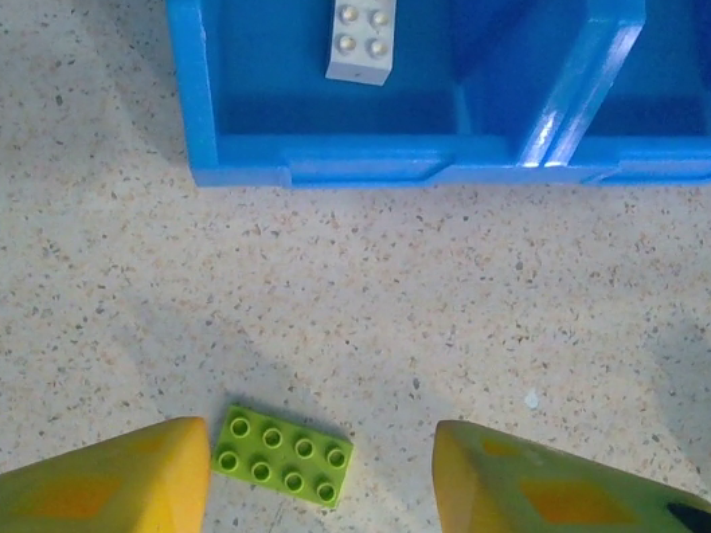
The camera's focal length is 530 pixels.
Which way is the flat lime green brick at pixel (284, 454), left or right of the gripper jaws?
For the flat lime green brick at pixel (284, 454), it's left.

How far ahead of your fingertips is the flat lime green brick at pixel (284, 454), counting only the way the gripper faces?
Still 0.109 meters.

